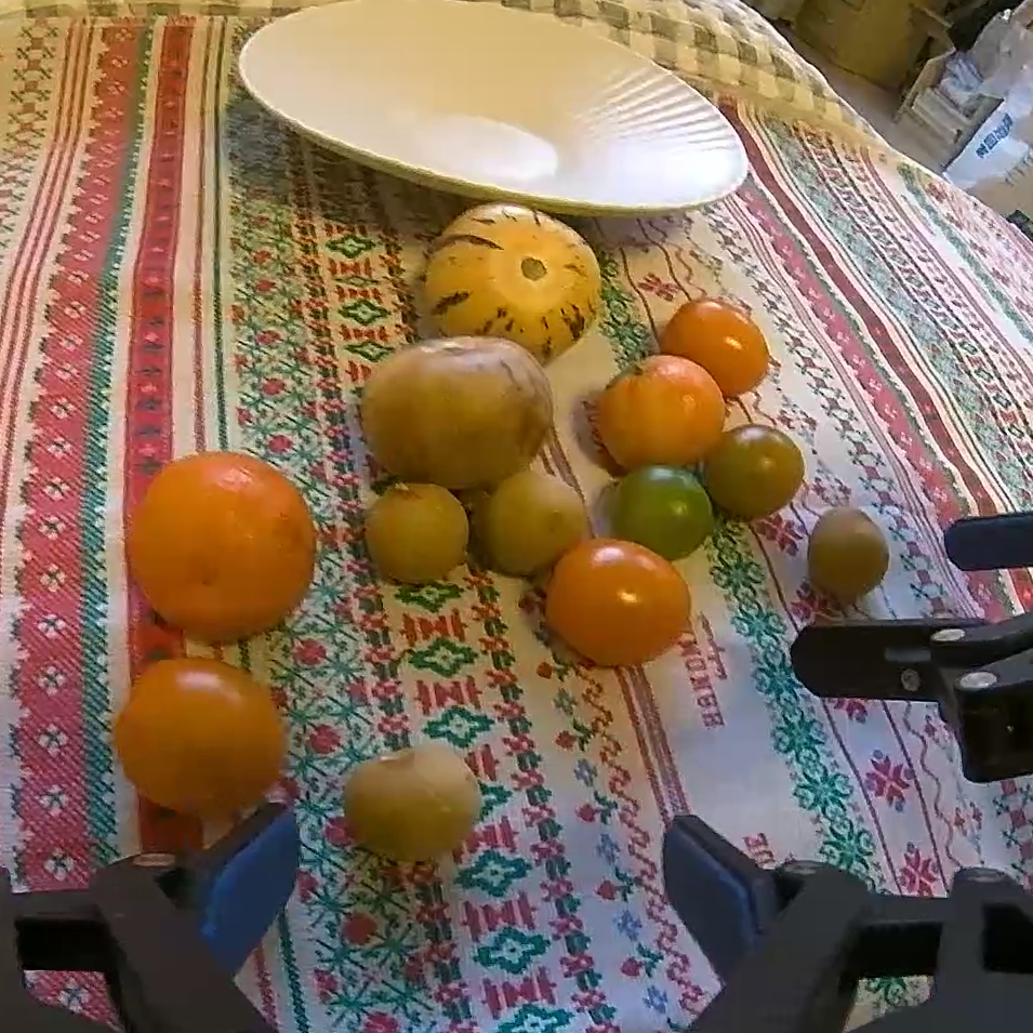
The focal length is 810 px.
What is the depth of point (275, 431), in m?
0.22
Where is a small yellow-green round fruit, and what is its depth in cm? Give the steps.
Location: (410, 804)
Edge pixels: (347, 826), (478, 786)
Size in pixels = sqrt((478 - 347)^2 + (826 - 786)^2) = 137 px
Actual size ≈ 2.8 cm
Distance from the camera = focal length * actual size / size in pixels = 810 * 2.8 / 137 = 16.6 cm
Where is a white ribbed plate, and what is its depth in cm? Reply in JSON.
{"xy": [452, 95], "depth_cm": 31.0}
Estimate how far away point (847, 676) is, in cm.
17.6
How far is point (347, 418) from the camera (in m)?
0.22
